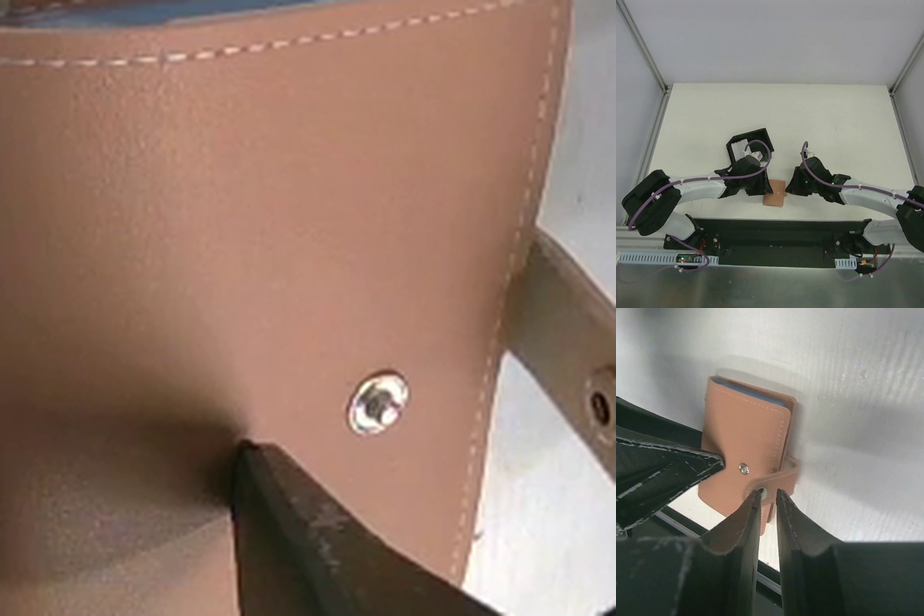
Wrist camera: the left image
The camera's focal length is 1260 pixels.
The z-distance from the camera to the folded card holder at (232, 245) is 0.136 metres.
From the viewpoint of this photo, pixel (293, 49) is 0.131 metres away.
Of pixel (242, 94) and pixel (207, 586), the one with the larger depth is pixel (207, 586).
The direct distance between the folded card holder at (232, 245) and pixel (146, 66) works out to 0.024 metres.
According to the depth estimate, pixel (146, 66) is 0.121 metres from the camera.
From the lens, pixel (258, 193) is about 0.136 metres away.
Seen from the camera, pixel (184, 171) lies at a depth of 0.128 metres.
